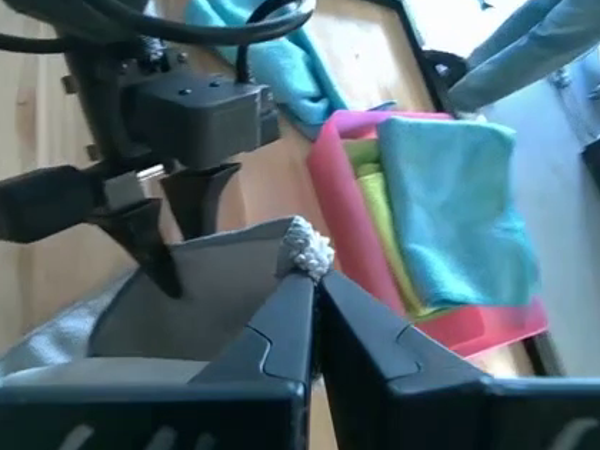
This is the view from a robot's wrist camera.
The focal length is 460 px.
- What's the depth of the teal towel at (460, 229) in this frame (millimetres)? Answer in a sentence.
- The teal towel at (460, 229) appears at a camera distance of 454 mm.
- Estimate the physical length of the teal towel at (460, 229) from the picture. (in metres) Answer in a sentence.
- The estimate for the length of the teal towel at (460, 229) is 0.188 m.
